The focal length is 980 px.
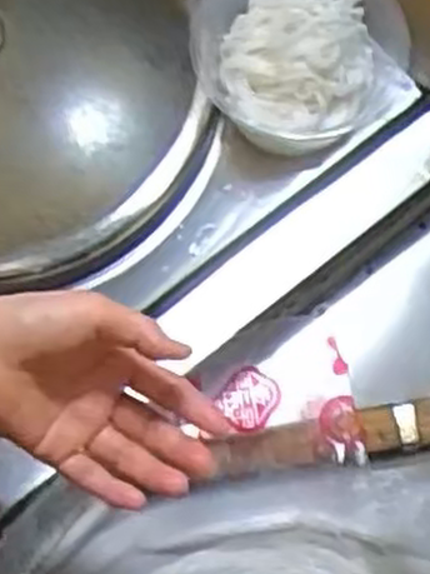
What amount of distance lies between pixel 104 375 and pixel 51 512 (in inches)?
5.99

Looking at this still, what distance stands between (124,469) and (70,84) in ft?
1.01

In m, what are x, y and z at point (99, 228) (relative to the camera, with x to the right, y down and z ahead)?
(-0.078, -0.039, 0.658)

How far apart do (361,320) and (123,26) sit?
28.6cm

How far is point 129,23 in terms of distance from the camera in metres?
0.71

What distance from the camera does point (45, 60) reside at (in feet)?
2.31

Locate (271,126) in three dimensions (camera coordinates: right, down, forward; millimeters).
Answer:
(38, -108, 668)

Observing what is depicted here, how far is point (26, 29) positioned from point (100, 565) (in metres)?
0.39

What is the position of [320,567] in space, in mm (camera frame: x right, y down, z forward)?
(74, 197, 685)

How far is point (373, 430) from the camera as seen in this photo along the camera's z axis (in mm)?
695

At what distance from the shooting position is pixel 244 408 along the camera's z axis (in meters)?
0.67

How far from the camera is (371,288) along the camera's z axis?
77.0cm

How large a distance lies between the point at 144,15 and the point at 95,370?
30.9 cm

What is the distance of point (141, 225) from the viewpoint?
25.94 inches

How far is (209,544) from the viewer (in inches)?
27.17

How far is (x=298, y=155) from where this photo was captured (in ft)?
2.33

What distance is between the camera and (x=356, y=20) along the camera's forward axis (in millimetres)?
666
